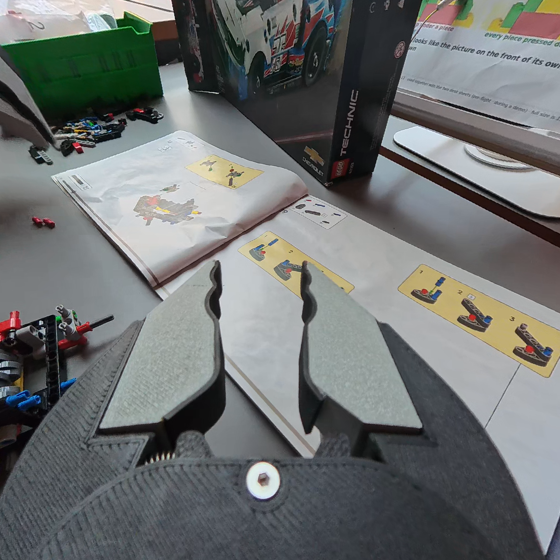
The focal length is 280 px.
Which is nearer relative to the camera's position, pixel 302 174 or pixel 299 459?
pixel 299 459

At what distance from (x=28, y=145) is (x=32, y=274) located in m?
0.309

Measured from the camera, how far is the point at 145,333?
8.4 centimetres

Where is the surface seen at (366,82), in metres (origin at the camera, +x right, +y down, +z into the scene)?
(0.076, -0.176, 0.262)

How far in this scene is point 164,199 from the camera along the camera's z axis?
0.300m

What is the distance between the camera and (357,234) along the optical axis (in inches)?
10.49

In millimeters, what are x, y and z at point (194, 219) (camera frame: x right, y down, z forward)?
(-85, -59, 270)

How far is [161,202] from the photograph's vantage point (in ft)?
0.967

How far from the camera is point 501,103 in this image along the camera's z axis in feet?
0.840

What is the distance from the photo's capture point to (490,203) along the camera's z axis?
0.308 m

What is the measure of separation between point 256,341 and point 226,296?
0.047 meters

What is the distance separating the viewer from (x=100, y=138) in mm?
412

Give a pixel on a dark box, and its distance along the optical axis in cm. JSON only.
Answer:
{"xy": [289, 49], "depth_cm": 31.2}

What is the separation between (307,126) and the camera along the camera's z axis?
0.324 meters

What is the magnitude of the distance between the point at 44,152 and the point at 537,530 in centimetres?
60.4

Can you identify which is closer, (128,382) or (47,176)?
(128,382)

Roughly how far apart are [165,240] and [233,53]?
365mm

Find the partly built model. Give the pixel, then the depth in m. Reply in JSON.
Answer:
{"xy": [2, 370], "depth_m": 0.153}

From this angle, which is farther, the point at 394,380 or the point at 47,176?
the point at 47,176

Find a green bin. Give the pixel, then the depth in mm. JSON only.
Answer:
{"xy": [82, 62], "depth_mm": 447}
